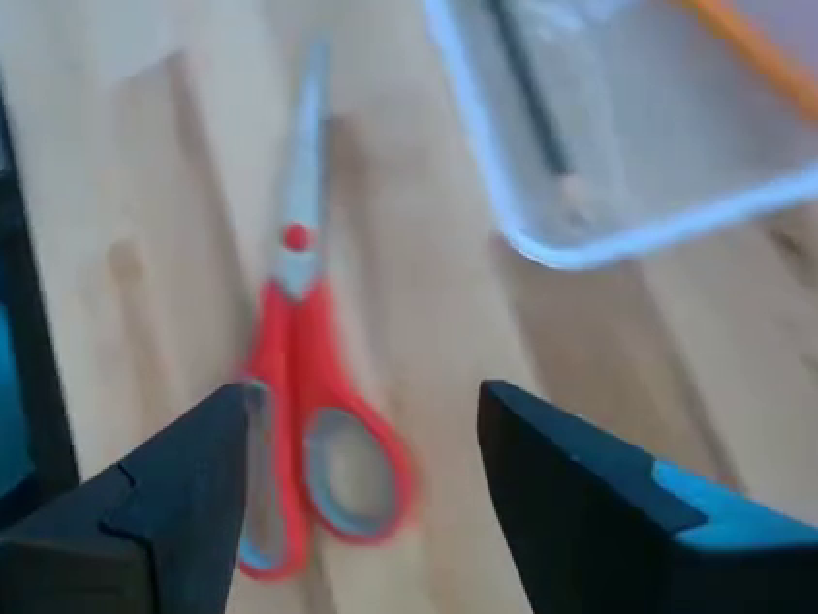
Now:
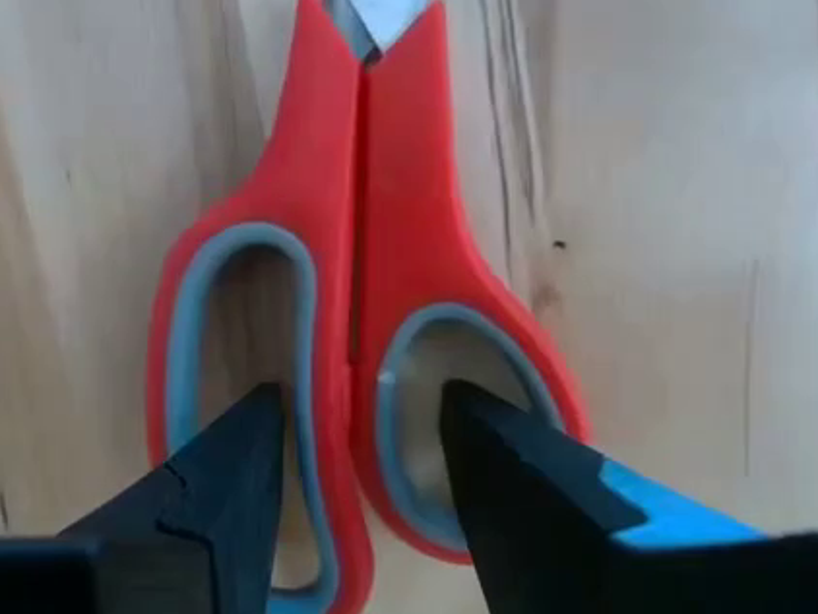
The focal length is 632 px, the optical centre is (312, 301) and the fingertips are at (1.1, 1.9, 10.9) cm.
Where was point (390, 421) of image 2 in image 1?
[316, 469]
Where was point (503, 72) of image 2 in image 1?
[361, 308]
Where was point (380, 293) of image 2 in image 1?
[304, 405]
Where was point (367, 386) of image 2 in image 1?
[301, 451]
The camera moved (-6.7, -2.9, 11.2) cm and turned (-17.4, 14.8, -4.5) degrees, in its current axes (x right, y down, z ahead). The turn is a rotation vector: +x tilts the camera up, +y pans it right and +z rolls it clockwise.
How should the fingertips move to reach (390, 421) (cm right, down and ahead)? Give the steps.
In image 1: (316, 469)
Lens distortion: small
Corrected for the turn = (316, 469) rotated by (17.4, -14.8, 4.5) degrees = (145, 268)
Shift in x = 145 - 390 = -245 px
Pixels from centre = 145 - 312 = -167 px
Depth = (focal length * move right - pixels from centre * move ahead) / shift = (632 * (-6.7) - (-167) * 11.2) / (-245) = (-4234.4 - (-1870.4)) / (-245) = -2364 / (-245) = 9.6 cm
Right of the camera = (x - centre x) * depth / focal length = (390 - 312) * 9.6 / 632 = 1.2 cm
Down from the camera = (y - centre y) * depth / focal length = (421 - 301) * 9.6 / 632 = 1.8 cm
Offset = (right, down, depth) - fingertips = (1.2, 1.8, 9.6) - (1.1, 1.9, 10.9) = (0.1, -0.1, -1.3) cm
Would the fingertips close on that exact spot? yes
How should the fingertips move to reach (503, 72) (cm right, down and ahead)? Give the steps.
In image 1: (361, 308)
Lens distortion: small
Corrected for the turn = (361, 308) rotated by (17.4, -14.8, 4.5) degrees = (201, 106)
Shift in x = 201 - 503 = -302 px
Pixels from centre = 201 - 312 = -111 px
Depth = (focal length * move right - pixels from centre * move ahead) / shift = (632 * (-6.7) - (-111) * 11.2) / (-302) = (-4234.4 - (-1243.2)) / (-302) = -2991.2 / (-302) = 9.9 cm
Right of the camera = (x - centre x) * depth / focal length = (503 - 312) * 9.9 / 632 = 3.0 cm
Down from the camera = (y - centre y) * depth / focal length = (72 - 301) * 9.9 / 632 = -3.6 cm
Offset = (right, down, depth) - fingertips = (3.0, -3.6, 9.9) - (1.1, 1.9, 10.9) = (1.9, -5.5, -1.0) cm
Would the fingertips close on that exact spot? no
